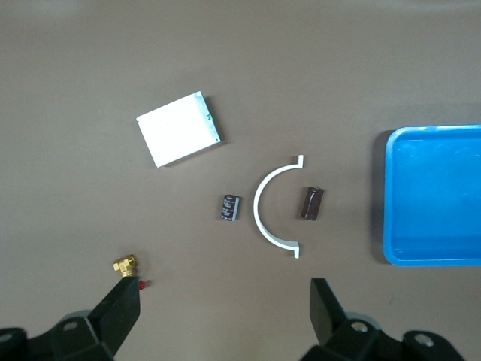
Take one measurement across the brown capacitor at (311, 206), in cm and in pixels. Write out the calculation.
Real span ≈ 6.4 cm
Opposite edges: (308, 220), (316, 187)
Span in the image = √((316 − 308)² + (220 − 187)²) = 34 px
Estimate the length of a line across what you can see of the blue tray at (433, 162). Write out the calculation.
Real span ≈ 26.1 cm
Opposite edges: (432, 126), (432, 265)
Span in the image = 265 − 126 = 139 px
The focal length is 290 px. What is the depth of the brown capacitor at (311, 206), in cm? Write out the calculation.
Distance from the camera = focal length × real span / span in the image = 290 × 6.4 / 34 = 54.6 cm
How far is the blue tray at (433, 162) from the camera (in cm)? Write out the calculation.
Distance from the camera = focal length × real span / span in the image = 290 × 26.1 / 139 = 54.5 cm
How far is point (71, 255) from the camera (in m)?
0.611
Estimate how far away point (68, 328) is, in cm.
10.3
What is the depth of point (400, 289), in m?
0.589
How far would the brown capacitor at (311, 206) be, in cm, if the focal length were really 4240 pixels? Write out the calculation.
Distance from the camera = focal length × real span / span in the image = 4240 × 6.4 / 34 = 798.1 cm
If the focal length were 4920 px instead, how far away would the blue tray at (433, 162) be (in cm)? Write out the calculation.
Distance from the camera = focal length × real span / span in the image = 4920 × 26.1 / 139 = 923.8 cm
